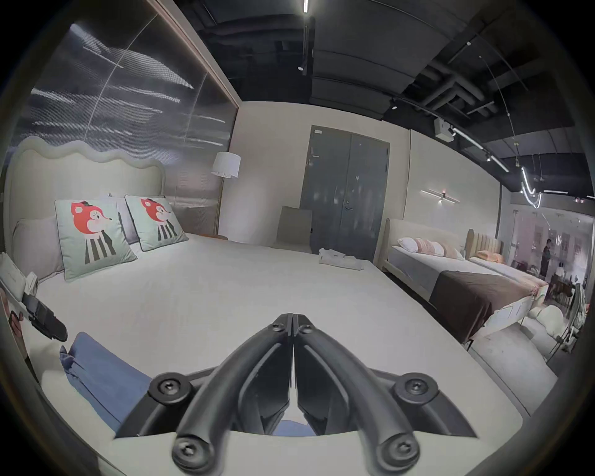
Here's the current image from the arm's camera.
From the viewpoint of this photo, point (x=340, y=109) is two hundred fifty-six centimetres away.
Checking point (x=452, y=224) against point (x=405, y=284), the one with less depth is point (x=405, y=284).
Comparing how far point (x=162, y=158) and point (x=388, y=183) are from the camera, the farther is point (x=388, y=183).
The camera sees point (x=254, y=142) at a depth of two hundred sixty-nine centimetres.
The camera sees point (x=257, y=136) at a depth of two hundred sixty-seven centimetres.
